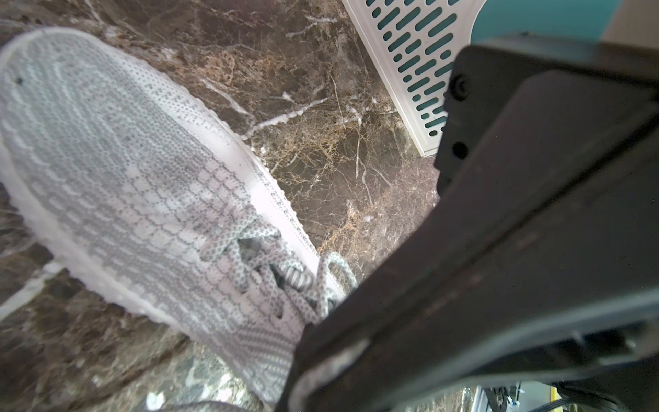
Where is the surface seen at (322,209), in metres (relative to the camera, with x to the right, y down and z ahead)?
(0.000, 0.003, 0.197)

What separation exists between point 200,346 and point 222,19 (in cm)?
20.0

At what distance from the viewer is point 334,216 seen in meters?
0.20

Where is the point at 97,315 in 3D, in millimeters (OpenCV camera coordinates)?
(-102, 47, 105)

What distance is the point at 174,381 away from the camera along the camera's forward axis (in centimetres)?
11.9

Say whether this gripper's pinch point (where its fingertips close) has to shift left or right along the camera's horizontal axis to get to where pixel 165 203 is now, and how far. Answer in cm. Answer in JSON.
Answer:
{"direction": "left", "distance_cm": 6.5}

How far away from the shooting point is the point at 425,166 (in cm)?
32.5

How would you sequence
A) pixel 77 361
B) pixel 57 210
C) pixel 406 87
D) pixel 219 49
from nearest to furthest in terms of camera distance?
pixel 57 210 < pixel 77 361 < pixel 219 49 < pixel 406 87

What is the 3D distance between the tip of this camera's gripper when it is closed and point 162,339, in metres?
0.09

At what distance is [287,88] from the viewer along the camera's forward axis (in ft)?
0.62

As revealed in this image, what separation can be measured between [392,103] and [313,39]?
12.4cm

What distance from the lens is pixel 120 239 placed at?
3.43 inches

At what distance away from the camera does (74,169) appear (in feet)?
0.27

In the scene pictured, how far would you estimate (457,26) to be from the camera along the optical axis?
214mm

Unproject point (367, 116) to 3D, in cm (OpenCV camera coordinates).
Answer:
(5.0, -9.2, 25.4)

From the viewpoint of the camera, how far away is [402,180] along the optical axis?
0.28 meters

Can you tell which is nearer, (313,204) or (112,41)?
(112,41)

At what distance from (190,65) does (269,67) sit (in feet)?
0.19

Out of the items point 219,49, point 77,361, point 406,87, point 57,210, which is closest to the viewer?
point 57,210

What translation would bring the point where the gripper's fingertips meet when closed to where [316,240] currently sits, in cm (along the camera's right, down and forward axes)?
(-0.4, -2.4, 9.3)

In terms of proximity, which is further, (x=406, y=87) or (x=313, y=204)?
(x=406, y=87)

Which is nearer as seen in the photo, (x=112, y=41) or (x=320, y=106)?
(x=112, y=41)

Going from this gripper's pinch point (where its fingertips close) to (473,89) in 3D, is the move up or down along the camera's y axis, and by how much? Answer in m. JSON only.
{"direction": "up", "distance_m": 0.083}

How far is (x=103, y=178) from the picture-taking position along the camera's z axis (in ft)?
0.28

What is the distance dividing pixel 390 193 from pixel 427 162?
111 millimetres

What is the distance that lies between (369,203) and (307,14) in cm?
17.8
